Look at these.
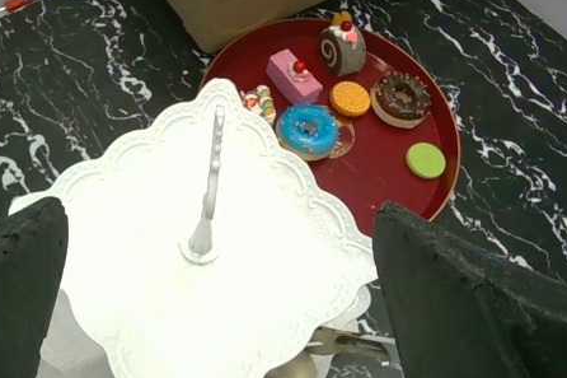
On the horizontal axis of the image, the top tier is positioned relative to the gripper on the left.
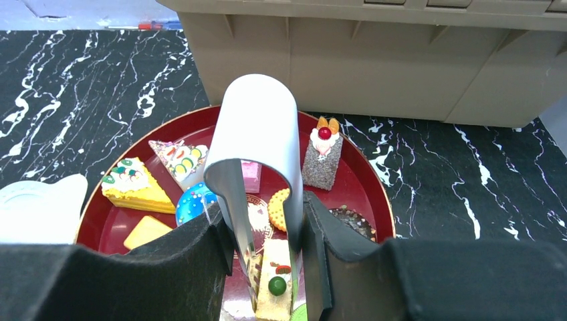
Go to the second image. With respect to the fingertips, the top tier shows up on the right side of the frame.
